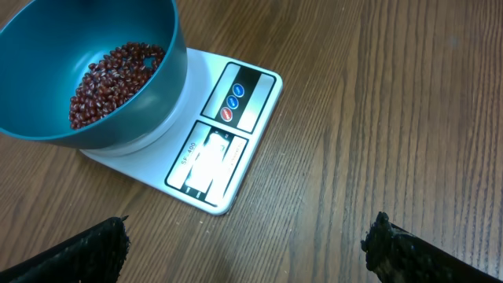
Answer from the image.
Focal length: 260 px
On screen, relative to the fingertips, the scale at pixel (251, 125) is higher.
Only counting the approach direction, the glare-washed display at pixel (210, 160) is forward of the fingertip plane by 0.13 m.
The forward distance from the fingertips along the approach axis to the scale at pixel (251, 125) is 0.16 m.
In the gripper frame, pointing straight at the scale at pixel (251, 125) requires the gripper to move down.
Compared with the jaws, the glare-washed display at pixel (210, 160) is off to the left.
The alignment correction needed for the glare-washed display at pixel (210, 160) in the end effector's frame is 0.04 m left and 0.05 m down.
